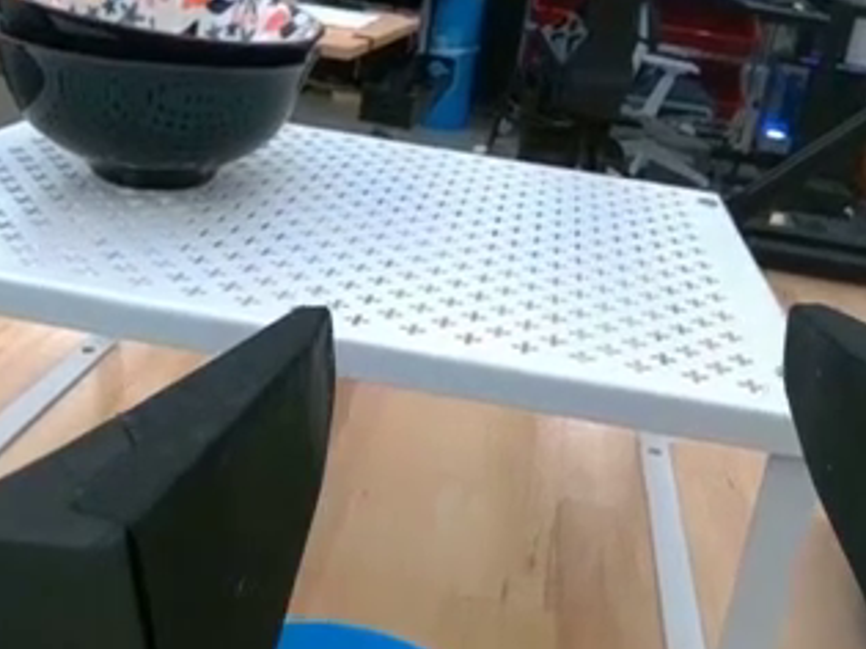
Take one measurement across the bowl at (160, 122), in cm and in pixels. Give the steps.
True span ≈ 8.9 cm
Edges: (17, 103), (277, 132)
Apparent span = √((277 − 17)² + (132 − 103)²) = 262 px
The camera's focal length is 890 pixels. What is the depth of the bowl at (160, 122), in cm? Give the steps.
Distance = focal length × true span ÷ apparent span = 890 × 8.9 ÷ 262 = 30.2 cm
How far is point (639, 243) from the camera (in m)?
0.347
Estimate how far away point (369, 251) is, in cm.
30.0
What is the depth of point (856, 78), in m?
3.421
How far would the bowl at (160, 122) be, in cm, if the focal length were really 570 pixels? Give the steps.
Distance = focal length × true span ÷ apparent span = 570 × 8.9 ÷ 262 = 19.4 cm
